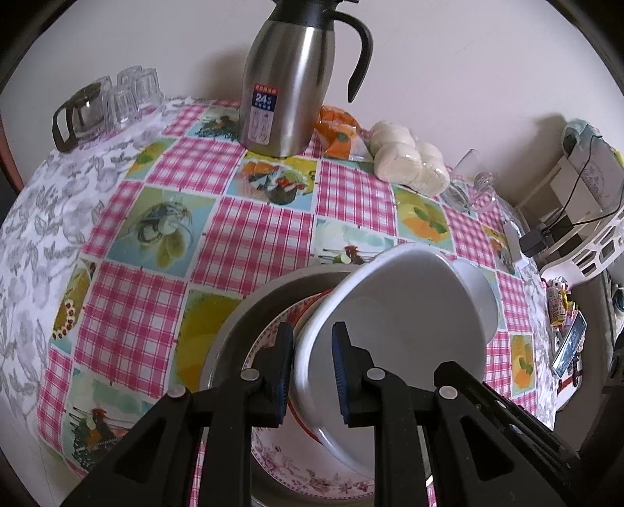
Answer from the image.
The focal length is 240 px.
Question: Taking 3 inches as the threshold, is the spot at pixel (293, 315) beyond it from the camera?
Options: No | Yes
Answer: Yes

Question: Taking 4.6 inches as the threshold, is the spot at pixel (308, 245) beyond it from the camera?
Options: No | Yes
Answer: Yes

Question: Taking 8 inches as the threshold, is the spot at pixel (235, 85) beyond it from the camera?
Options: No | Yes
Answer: Yes

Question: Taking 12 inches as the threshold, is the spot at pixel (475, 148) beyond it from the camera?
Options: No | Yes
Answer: Yes

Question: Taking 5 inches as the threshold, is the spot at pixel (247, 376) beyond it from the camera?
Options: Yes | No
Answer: No

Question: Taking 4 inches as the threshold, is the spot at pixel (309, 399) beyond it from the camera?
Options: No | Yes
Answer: No

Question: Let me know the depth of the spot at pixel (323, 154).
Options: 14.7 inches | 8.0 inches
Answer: 14.7 inches

